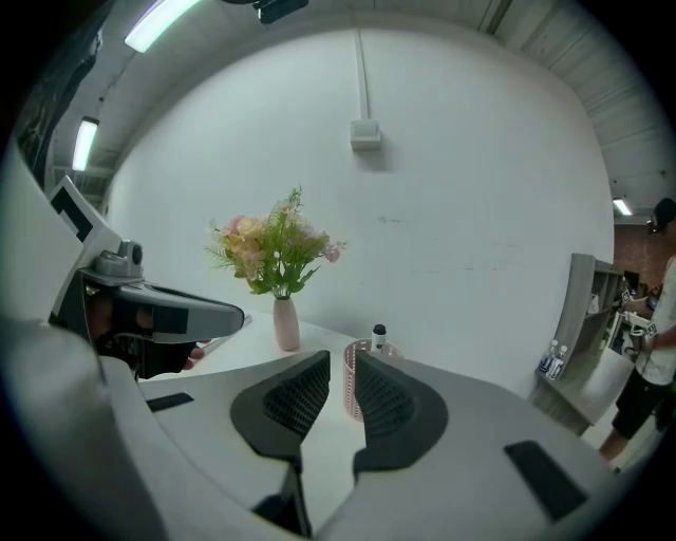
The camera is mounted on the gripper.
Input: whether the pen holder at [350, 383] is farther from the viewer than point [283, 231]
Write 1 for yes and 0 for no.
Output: 0
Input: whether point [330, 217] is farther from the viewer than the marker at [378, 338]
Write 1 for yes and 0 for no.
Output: 1
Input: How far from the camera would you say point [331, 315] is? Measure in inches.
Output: 20.4 inches.
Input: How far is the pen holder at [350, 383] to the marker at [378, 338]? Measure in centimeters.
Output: 8.0 centimeters.
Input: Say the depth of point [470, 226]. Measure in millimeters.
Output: 412 millimeters.
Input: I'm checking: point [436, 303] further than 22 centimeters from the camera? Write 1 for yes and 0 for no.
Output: 1
